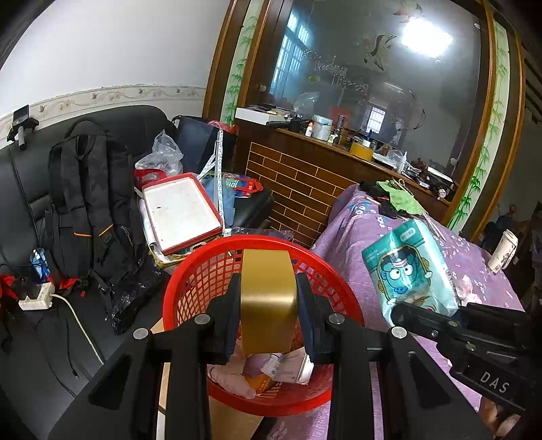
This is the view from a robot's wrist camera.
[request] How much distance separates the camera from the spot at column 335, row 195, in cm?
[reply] 93.1 cm
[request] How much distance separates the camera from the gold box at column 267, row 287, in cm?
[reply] 10.7 cm
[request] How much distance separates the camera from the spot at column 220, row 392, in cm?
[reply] 11.1 cm
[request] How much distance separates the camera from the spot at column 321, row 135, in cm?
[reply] 91.5 cm
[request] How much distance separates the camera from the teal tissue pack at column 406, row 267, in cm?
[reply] 12.3 cm
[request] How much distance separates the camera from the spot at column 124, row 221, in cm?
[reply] 51.0 cm
